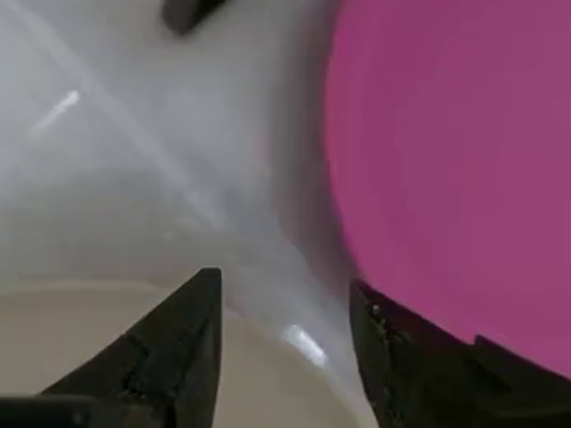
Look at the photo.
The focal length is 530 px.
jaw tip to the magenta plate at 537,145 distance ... 0.150 m
